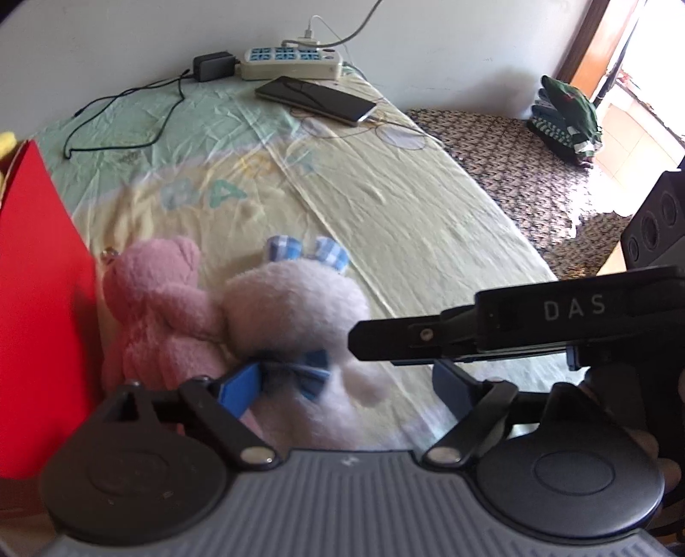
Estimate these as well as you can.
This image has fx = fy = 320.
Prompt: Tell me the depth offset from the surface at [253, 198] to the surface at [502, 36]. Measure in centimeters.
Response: 34.8

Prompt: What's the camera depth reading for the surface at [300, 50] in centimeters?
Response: 43.0

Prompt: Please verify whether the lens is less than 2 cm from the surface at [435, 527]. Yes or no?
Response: no

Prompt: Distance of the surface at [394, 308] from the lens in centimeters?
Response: 23.3

